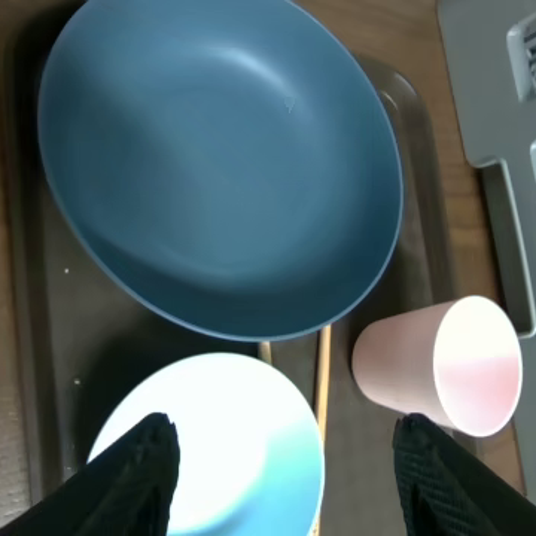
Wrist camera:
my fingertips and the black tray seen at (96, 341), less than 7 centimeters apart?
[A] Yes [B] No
B
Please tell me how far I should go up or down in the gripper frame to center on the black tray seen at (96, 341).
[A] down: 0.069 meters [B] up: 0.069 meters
A
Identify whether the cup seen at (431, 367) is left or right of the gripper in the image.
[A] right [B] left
A
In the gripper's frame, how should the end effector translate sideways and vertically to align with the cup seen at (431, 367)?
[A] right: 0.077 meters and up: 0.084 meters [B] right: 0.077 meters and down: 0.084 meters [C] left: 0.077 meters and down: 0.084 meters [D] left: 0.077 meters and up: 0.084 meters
B
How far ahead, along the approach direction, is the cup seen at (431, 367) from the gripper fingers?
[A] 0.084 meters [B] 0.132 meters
B
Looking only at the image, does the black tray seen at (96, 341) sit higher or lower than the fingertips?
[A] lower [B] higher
B
